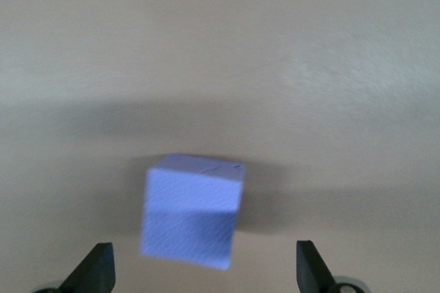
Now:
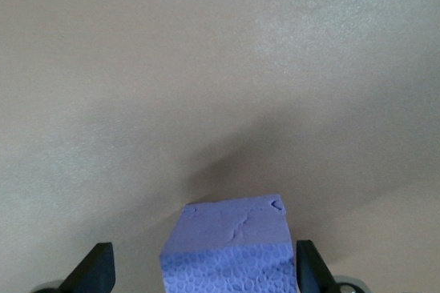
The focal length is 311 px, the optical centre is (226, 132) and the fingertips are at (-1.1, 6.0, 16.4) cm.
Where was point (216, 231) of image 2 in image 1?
[193, 167]
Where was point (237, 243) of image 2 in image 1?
[207, 174]
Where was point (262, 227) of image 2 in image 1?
[225, 173]
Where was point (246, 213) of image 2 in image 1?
[215, 165]
